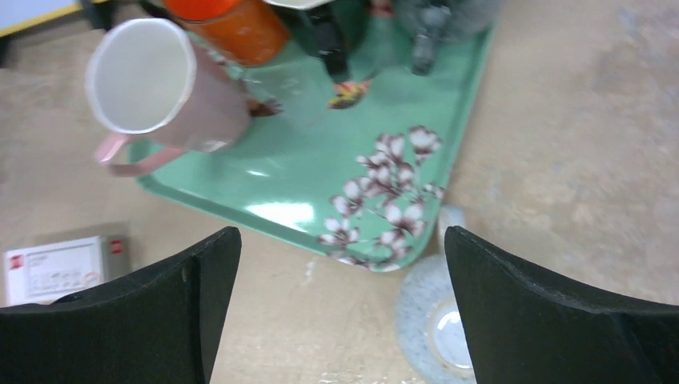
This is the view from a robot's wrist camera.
axial distance tip to the small box near (x=55, y=270) (meters)	0.07
camera range to the tray near (x=328, y=180) (meters)	0.32
measured fingertip distance to the mug near (x=166, y=99) (meters)	0.19
the tray near (x=328, y=180) L/R	left
TCP lateral offset to the small box near (x=55, y=270) (meters; use signs: + is right)	-0.28
